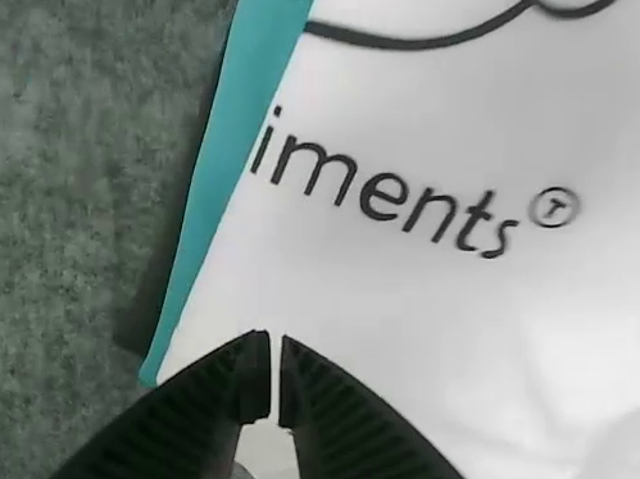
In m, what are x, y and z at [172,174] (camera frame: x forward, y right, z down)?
(0.196, -0.050, -0.022)

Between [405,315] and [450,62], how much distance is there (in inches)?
3.36

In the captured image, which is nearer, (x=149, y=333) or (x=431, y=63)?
(x=431, y=63)

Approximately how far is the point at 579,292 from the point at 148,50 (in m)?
0.168

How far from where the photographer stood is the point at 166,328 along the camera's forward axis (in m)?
0.209

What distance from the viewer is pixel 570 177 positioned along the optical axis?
0.195 m

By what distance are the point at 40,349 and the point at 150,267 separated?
51 millimetres

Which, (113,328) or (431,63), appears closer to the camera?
(431,63)

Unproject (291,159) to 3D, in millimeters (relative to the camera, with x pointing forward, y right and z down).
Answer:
(198, -10, -27)

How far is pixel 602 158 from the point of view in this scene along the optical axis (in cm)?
19.7

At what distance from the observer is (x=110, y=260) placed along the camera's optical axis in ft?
0.661

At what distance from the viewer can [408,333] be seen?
203 millimetres

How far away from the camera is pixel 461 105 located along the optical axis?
187 mm

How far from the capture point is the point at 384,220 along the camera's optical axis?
20.1cm

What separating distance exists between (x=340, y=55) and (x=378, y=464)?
137 millimetres

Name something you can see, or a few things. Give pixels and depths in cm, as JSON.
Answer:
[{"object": "white shirt", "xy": [467, 331], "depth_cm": 20.4}]

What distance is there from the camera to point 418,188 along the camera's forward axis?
0.634 ft
